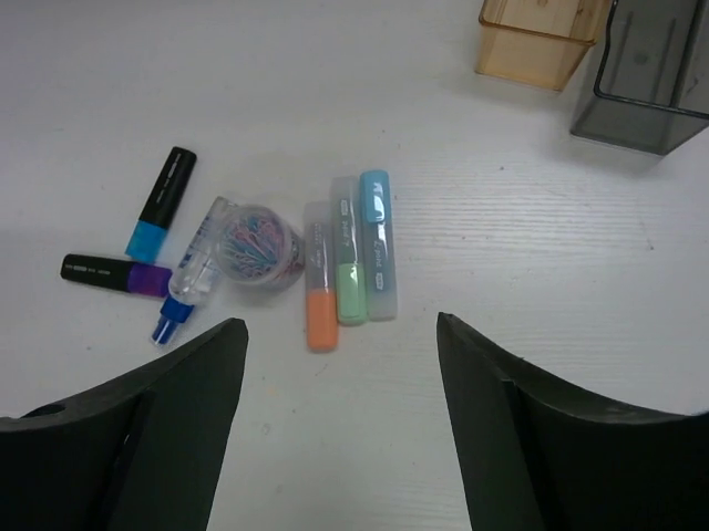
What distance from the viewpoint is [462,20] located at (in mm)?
374

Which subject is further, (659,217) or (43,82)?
(43,82)

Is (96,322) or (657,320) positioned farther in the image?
(96,322)

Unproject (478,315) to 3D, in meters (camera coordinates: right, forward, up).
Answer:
(0.093, 0.334, -0.036)

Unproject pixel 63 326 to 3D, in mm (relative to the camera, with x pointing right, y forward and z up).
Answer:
(-262, 387, -52)

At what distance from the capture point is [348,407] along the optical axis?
338 mm

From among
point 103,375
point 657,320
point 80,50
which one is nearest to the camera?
point 657,320

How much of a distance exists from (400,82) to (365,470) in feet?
1.040

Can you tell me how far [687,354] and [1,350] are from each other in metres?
0.565

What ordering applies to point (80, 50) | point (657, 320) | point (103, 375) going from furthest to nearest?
point (80, 50)
point (103, 375)
point (657, 320)

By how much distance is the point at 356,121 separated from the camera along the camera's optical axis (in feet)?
1.228

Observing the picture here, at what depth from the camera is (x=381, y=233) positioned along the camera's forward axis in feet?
1.120

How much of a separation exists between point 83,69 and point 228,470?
1.328ft

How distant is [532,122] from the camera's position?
35.1 centimetres

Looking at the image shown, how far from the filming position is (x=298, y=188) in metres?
0.373

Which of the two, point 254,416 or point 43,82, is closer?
point 254,416

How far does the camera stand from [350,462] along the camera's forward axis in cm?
33.1

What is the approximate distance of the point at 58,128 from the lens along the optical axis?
0.422 meters

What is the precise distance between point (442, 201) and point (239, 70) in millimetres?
224

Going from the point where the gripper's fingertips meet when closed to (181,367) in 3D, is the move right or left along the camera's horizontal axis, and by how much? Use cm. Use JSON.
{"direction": "left", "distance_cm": 3.4}

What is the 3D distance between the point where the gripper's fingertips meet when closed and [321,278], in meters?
0.193

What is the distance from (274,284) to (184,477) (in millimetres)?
259

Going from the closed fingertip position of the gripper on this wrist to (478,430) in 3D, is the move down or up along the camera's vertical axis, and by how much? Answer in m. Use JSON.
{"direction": "down", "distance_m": 0.018}

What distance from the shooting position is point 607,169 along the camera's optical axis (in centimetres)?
33.6

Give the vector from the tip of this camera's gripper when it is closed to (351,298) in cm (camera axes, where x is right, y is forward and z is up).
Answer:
(0.1, 18.5, -0.3)

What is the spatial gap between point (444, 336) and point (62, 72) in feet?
1.601

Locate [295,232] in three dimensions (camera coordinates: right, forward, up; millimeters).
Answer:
(-49, 354, 29)
